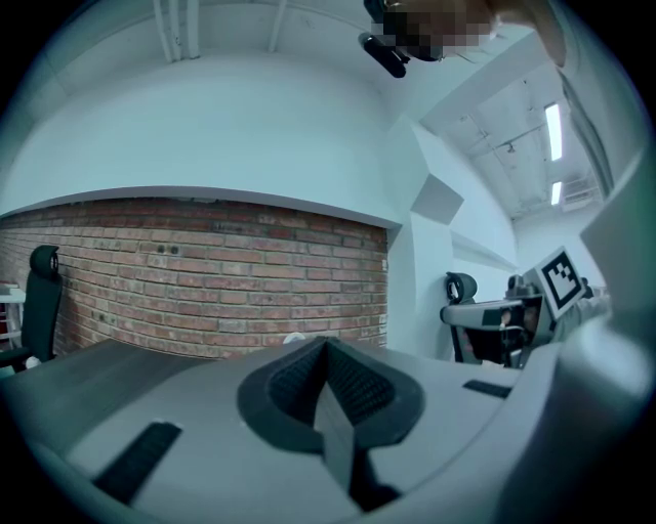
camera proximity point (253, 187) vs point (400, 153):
point (253, 187)
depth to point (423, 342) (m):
0.659
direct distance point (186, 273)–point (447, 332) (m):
1.359
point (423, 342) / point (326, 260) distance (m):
0.648
